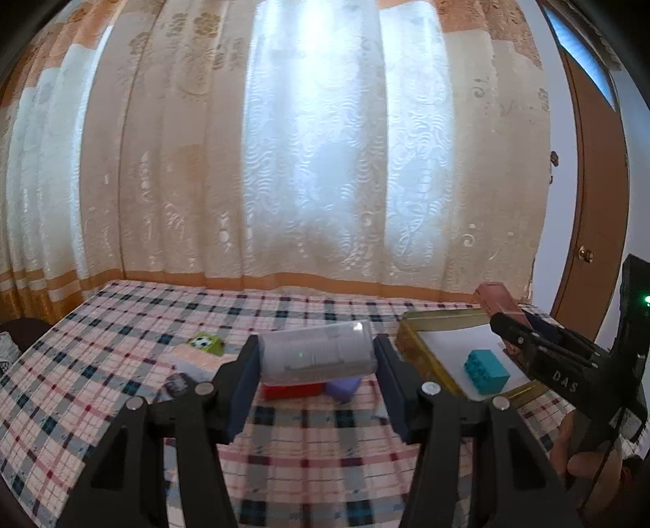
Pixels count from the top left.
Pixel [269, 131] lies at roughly 371mm from the camera.
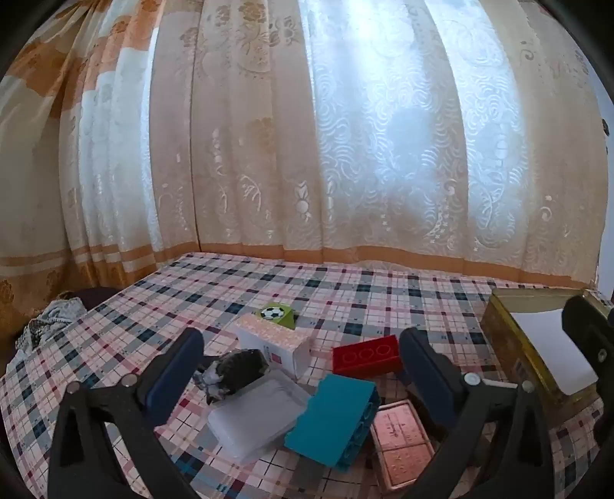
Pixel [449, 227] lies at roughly 356mm from the camera.
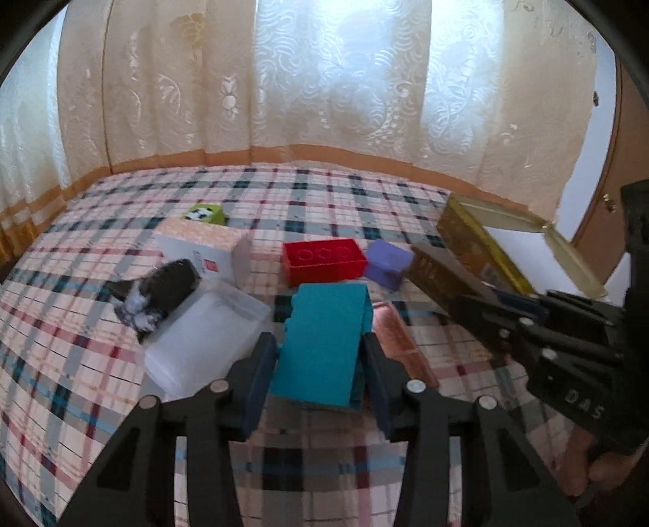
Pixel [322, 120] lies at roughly 355mm from the camera.
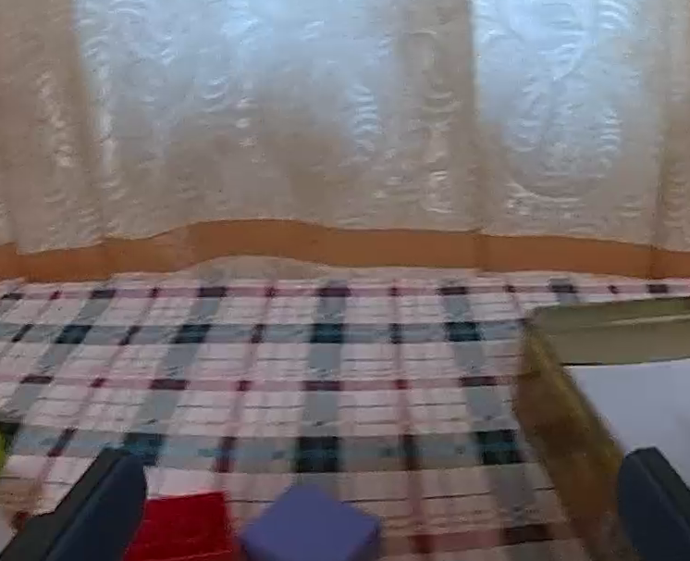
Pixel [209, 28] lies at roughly 364mm from the camera.
